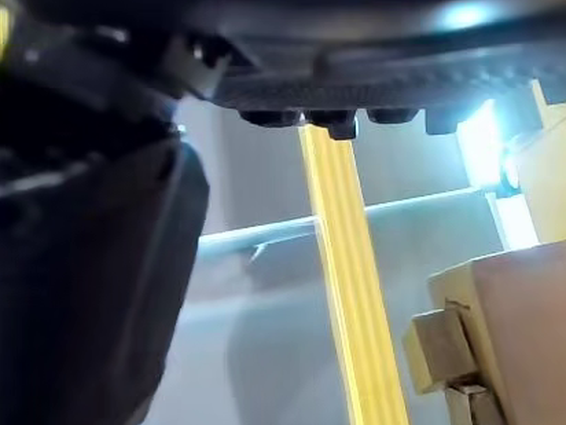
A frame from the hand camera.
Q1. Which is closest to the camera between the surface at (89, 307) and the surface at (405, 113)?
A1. the surface at (89, 307)

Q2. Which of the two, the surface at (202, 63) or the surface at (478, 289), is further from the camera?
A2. the surface at (478, 289)

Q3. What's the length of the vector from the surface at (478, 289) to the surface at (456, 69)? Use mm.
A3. 646 mm

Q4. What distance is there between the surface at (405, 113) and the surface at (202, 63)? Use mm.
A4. 57 mm

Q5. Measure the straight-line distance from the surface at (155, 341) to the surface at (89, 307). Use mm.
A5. 21 mm

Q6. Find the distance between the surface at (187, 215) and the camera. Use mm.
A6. 73 mm

